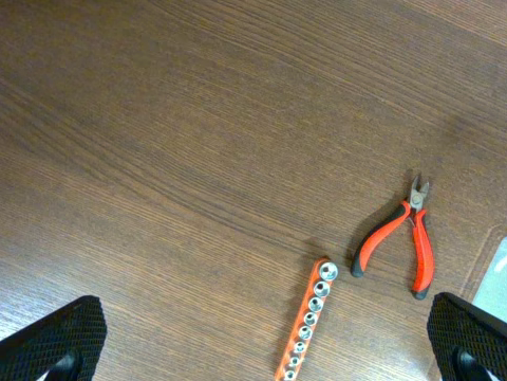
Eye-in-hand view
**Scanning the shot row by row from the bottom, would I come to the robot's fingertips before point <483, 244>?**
Yes.

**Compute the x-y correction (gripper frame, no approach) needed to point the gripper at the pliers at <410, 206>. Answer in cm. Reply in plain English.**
In the gripper frame, pointing the fingers straight at the pliers at <410, 206> calls for a shift of 13.0 cm right and 8.0 cm down.

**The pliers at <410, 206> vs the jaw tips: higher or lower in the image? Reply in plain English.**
The pliers at <410, 206> is higher in the image.

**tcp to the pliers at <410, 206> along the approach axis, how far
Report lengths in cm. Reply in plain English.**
The along-axis distance from the fingertips to the pliers at <410, 206> works out to 20.7 cm.

